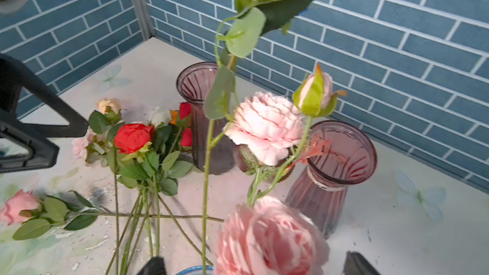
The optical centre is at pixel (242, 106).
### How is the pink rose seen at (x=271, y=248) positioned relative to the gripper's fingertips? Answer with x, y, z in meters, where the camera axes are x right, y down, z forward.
(0.013, 0.017, 0.049)

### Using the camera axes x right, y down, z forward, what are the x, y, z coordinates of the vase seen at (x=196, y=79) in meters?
(-0.100, -0.072, 0.465)

